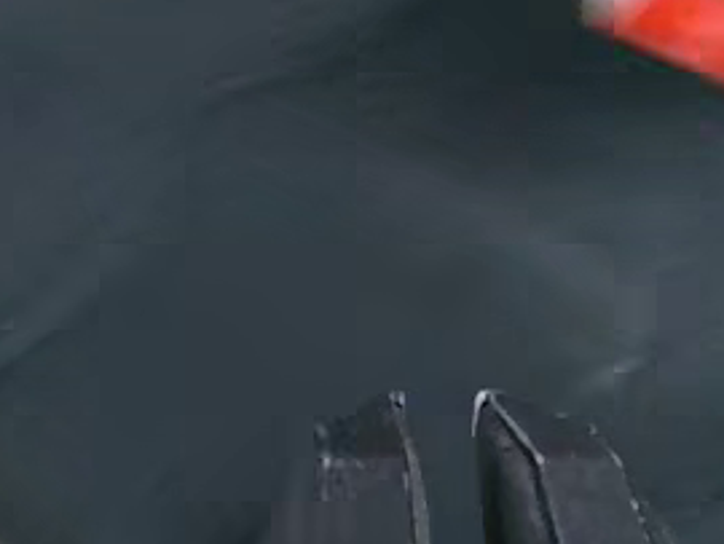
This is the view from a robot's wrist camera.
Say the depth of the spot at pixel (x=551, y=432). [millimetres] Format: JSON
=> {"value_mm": 79}
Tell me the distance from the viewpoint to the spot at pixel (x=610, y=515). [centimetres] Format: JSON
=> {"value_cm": 7.1}
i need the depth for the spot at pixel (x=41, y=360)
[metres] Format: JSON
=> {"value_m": 0.156}
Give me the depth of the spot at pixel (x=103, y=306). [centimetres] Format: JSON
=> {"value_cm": 15.9}
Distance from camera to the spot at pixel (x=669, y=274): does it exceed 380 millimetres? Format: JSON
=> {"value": false}
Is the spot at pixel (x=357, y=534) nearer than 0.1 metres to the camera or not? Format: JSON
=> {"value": true}
